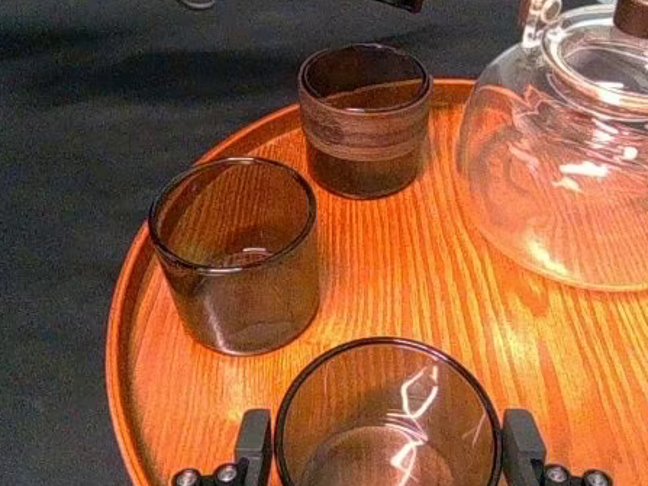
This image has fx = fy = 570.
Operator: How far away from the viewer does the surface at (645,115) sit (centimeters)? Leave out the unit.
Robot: 22.1
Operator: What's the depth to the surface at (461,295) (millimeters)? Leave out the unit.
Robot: 271
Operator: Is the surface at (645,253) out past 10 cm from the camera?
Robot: Yes
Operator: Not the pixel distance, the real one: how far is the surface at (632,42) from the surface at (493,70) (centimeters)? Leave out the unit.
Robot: 6.5
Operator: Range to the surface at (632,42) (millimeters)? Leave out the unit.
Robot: 232
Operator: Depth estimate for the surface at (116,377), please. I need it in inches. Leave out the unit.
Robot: 9.1
